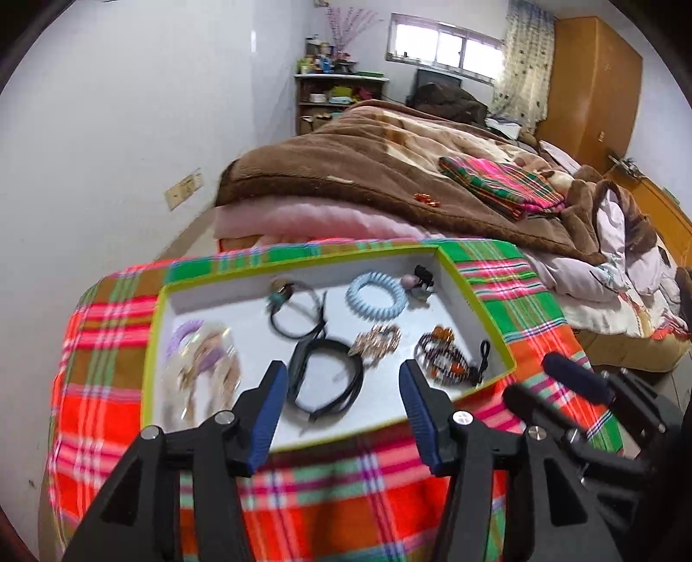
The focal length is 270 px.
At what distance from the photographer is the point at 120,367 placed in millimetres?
177

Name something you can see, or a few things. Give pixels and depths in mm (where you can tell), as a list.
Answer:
- black band [328,381]
- teal bead [276,300]: 231 mm
- blue coil hair tie [376,296]

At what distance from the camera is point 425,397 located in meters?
0.089

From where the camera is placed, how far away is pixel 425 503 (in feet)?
0.438

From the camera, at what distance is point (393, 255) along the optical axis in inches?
10.13

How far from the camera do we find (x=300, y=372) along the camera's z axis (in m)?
0.183

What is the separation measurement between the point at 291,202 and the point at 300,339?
0.829ft

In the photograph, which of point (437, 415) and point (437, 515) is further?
point (437, 515)

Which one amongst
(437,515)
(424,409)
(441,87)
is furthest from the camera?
(441,87)

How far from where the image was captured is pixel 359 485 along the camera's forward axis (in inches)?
5.66

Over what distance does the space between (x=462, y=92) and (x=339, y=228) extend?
2.248 m

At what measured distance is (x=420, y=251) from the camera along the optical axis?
0.857ft

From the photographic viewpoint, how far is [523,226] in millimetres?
462

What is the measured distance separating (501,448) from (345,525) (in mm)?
125

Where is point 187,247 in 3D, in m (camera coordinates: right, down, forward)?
(-0.706, -0.232, 1.060)

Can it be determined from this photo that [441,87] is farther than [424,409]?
Yes

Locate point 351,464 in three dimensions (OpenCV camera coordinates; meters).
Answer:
(0.006, 0.112, 0.153)

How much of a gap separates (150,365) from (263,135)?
1.755 m
